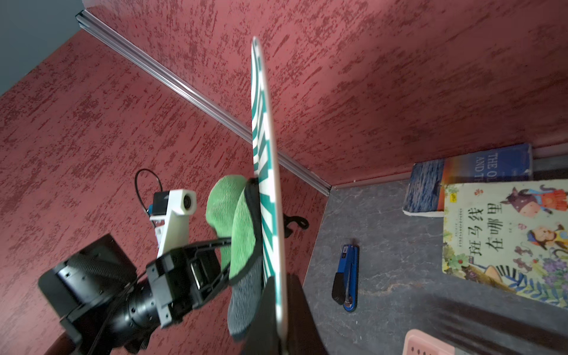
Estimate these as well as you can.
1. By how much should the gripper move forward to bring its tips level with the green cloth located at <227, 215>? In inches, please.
5.2 inches
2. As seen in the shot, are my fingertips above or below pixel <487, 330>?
above
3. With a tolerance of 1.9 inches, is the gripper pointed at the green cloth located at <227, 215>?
nope
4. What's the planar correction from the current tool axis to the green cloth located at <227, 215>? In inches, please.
left: 2.6 inches, down: 2.4 inches
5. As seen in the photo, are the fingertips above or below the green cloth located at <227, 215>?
below
